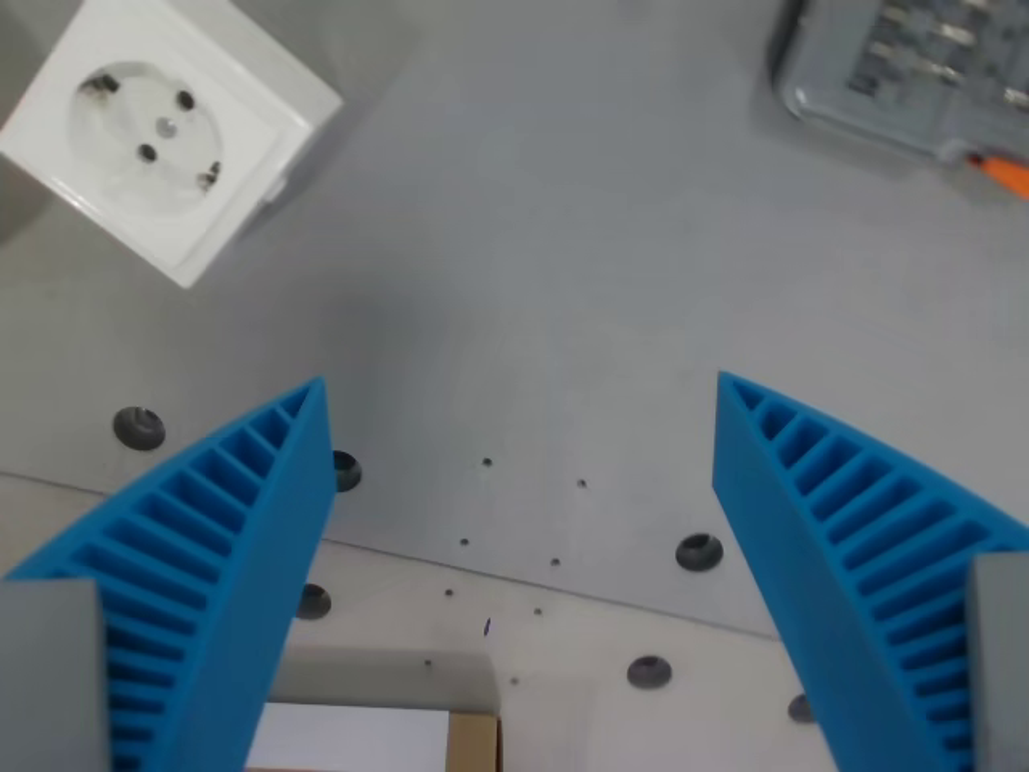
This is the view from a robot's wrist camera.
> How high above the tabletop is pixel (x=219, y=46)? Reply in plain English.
Relative to the tabletop, the height of pixel (x=219, y=46) is 43 mm.
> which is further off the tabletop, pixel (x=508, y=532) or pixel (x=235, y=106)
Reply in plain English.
The one that's higher is pixel (x=235, y=106).
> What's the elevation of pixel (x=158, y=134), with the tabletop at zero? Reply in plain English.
Pixel (x=158, y=134) is 32 mm above the tabletop.
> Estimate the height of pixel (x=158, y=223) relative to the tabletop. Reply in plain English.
Relative to the tabletop, the height of pixel (x=158, y=223) is 49 mm.
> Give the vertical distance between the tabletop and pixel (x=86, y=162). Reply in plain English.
Relative to the tabletop, the height of pixel (x=86, y=162) is 47 mm.
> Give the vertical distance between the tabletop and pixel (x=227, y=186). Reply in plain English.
Measured up from the tabletop, pixel (x=227, y=186) is at 49 mm.
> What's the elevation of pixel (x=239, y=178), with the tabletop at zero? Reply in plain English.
Measured up from the tabletop, pixel (x=239, y=178) is at 49 mm.
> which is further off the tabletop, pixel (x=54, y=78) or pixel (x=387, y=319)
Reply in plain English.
Of pixel (x=54, y=78) and pixel (x=387, y=319), pixel (x=54, y=78) is higher.
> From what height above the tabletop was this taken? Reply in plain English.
The camera is 307 mm above the tabletop.
